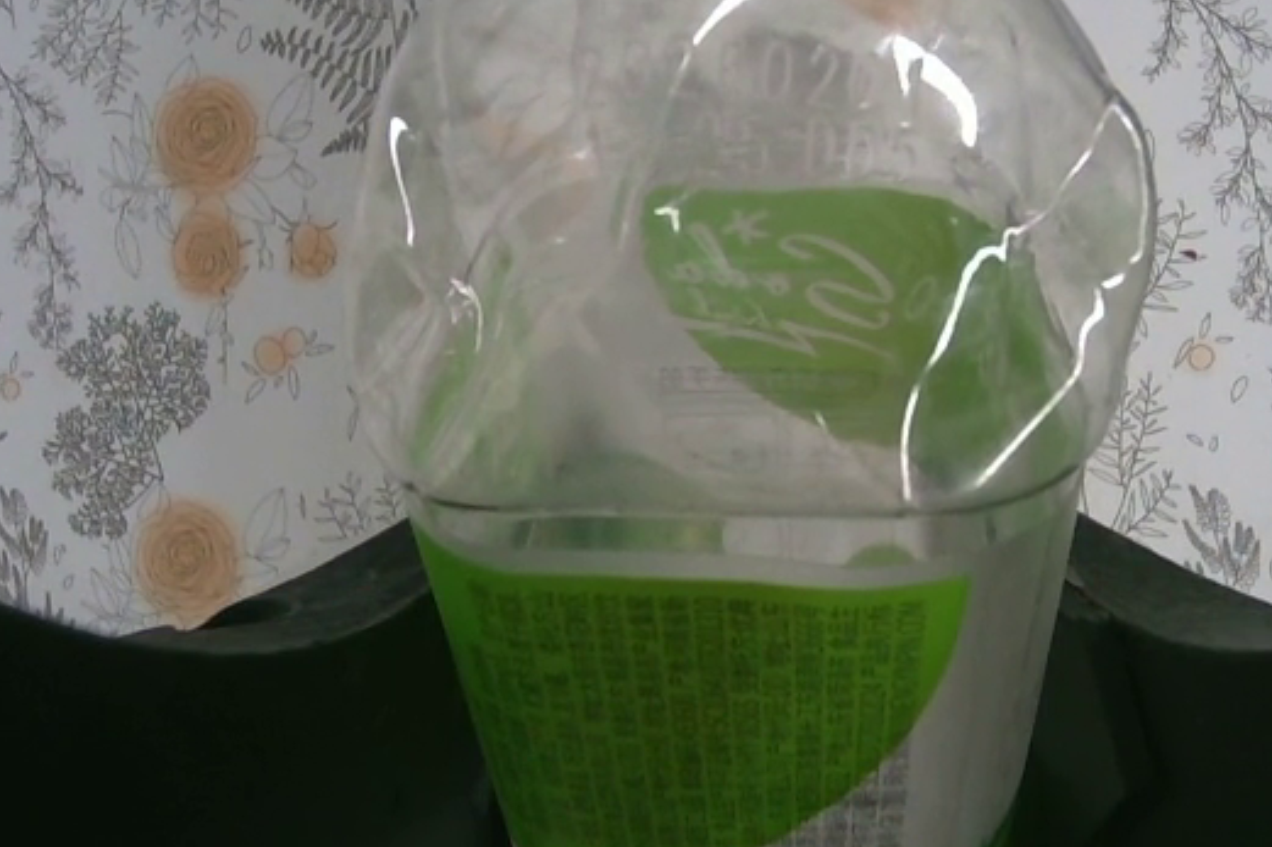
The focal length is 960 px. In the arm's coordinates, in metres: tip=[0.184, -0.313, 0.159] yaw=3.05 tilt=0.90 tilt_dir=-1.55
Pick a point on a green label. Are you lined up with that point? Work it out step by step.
Green label: at (667, 726)
Where the gripper would land if it went straight down: (837, 383)
Gap right in the picture ~ 0.006 m, after correcting for the viewing angle (in raw pixels, the point is left of the landing spot)
Gap up in the picture ~ -0.011 m
Picture right, in the arm's axes = (cos(yaw), sin(yaw)) = (cos(3.05), sin(3.05)) = (-0.996, 0.091)
Picture up, in the arm's axes = (-sin(yaw), cos(yaw)) = (-0.091, -0.996)
Move = gap right * picture right + gap up * picture up = 0.006 * (-0.996, 0.091) + (-0.011) * (-0.091, -0.996) = (-0.005, 0.012) m
New position = tip + move = (0.184, -0.313) + (-0.005, 0.012) = (0.179, -0.301) m
Distance to move = sqrt((-0.005)**2 + 0.012**2) = 0.013 m
Lined up (within 0.02 m)? 0.013 < 0.02, so yes
